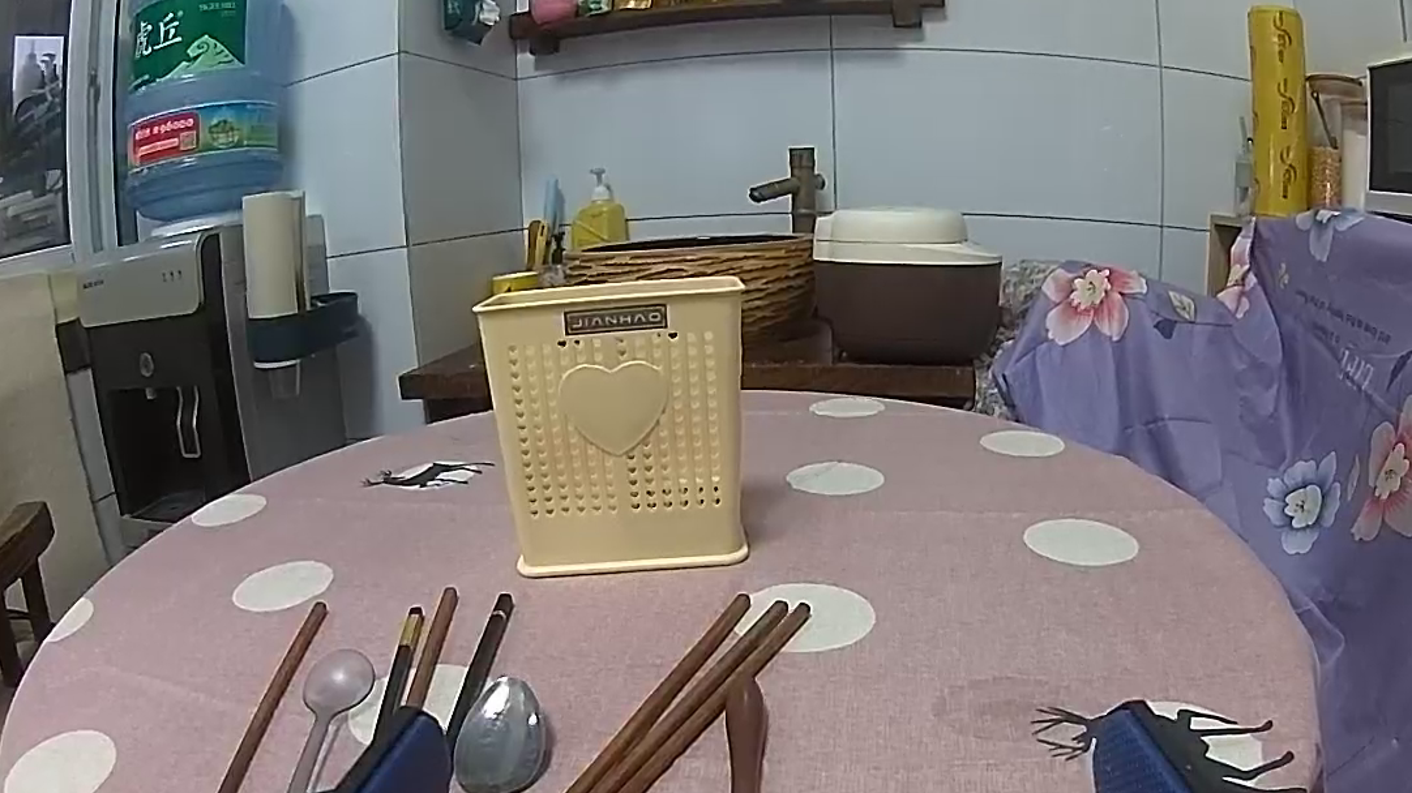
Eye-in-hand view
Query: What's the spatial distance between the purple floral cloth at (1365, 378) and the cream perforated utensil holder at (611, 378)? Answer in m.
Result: My estimate is 0.865 m.
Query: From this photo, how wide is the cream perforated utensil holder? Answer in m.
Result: The cream perforated utensil holder: about 0.130 m.
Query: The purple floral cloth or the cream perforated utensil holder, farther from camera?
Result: The farther one is the purple floral cloth.
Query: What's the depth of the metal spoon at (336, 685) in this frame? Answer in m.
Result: Depth: 0.314 m.
